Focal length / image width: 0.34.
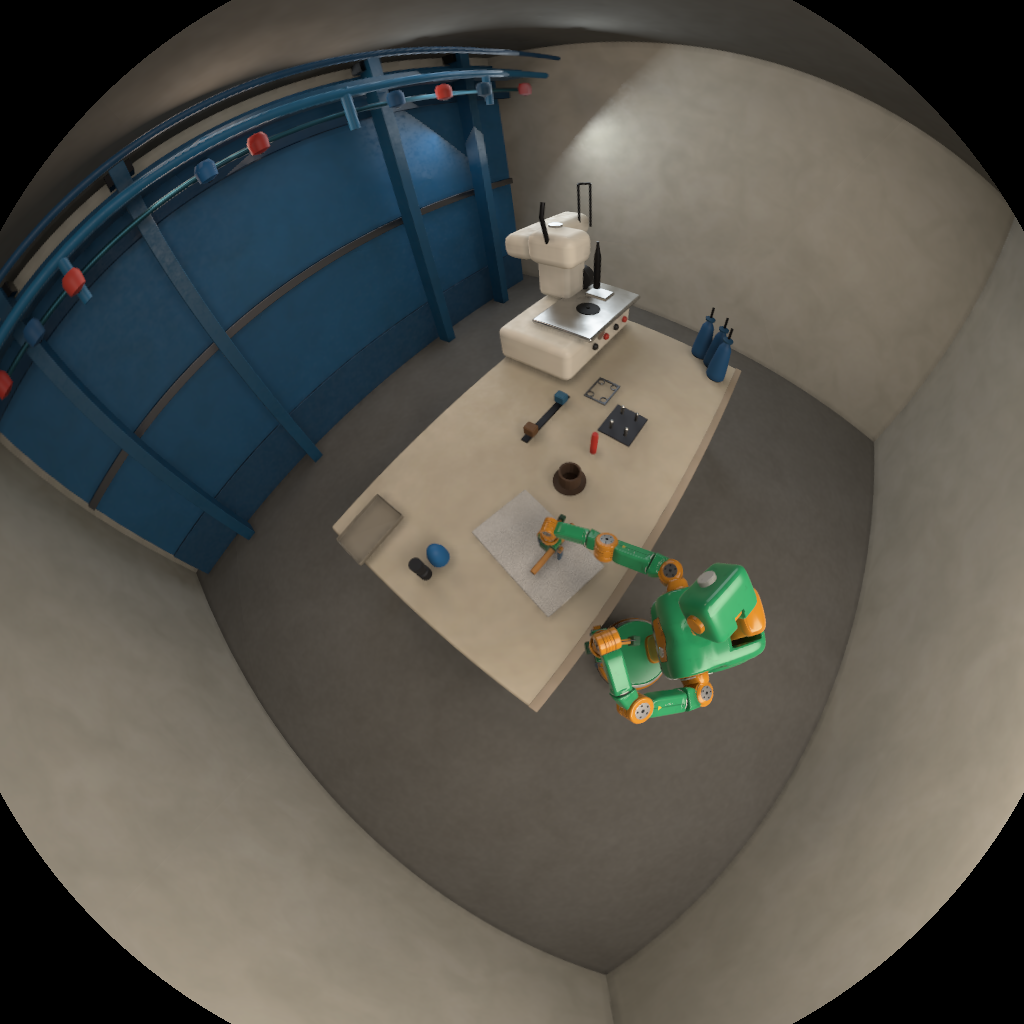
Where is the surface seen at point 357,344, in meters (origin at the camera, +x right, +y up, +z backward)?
(-1.387, 1.503, -2.705)

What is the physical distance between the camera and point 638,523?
141.0 centimetres

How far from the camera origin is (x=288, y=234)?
1585mm

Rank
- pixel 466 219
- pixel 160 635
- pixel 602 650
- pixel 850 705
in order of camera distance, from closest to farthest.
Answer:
pixel 602 650 → pixel 850 705 → pixel 160 635 → pixel 466 219

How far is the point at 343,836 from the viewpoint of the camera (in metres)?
1.273

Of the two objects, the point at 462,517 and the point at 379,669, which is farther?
the point at 379,669

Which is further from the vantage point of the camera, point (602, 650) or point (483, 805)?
point (483, 805)

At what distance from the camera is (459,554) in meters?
1.440

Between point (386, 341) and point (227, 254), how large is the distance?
174.3cm

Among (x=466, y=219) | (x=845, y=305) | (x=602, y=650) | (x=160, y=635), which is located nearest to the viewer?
(x=602, y=650)

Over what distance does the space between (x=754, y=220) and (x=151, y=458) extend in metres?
4.946

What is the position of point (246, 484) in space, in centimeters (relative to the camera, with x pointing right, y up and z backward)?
(-231.0, 23.9, -245.3)

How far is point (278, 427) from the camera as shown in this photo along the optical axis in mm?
2477

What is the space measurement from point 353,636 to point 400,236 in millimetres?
3241

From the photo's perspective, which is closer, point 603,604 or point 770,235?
point 603,604

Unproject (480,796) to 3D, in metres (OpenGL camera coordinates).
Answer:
(-0.181, -1.633, -1.554)

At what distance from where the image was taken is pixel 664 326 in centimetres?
315.7

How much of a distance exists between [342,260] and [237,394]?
4.383ft

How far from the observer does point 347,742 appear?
174.4 centimetres

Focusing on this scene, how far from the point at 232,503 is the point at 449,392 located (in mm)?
2204

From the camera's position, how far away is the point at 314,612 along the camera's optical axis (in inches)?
85.56

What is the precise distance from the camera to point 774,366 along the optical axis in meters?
2.704

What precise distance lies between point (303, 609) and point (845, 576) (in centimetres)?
408.3
